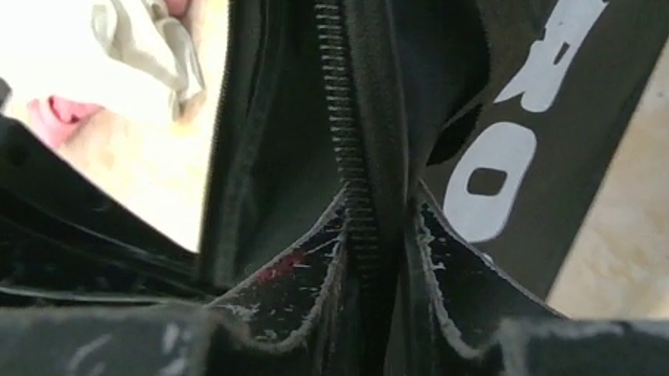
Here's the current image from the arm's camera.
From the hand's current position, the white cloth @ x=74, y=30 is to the left.
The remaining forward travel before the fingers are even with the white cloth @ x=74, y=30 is 10 inches.
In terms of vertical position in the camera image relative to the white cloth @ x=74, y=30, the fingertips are further down.
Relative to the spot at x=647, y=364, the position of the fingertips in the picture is higher.
